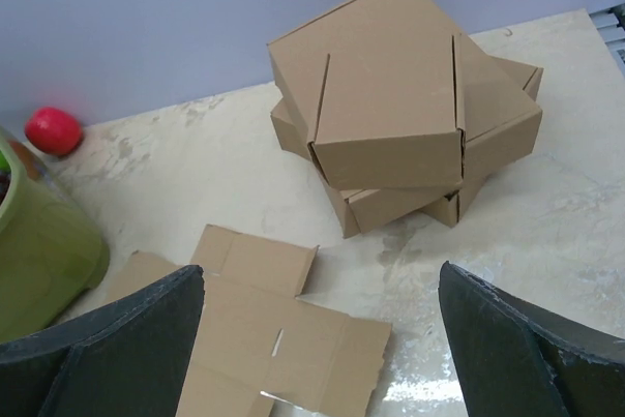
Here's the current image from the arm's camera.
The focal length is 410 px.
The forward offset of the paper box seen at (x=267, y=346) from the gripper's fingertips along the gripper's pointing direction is 0.094m.
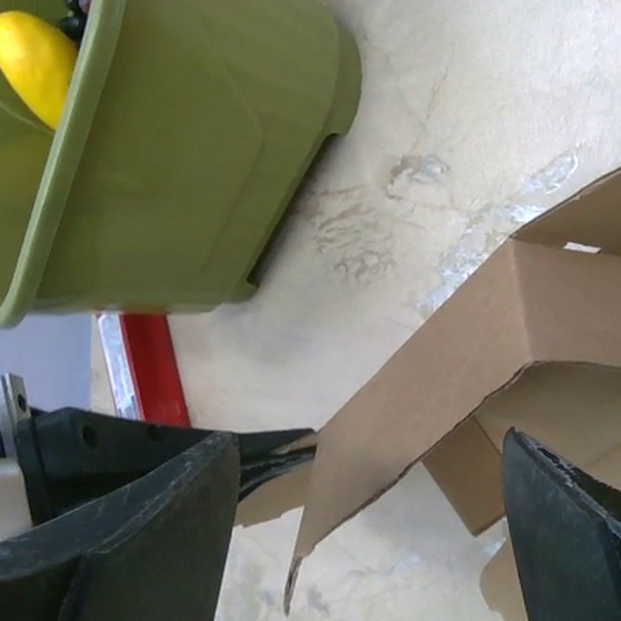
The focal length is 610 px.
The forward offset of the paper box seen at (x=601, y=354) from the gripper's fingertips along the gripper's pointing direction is 0.022m.
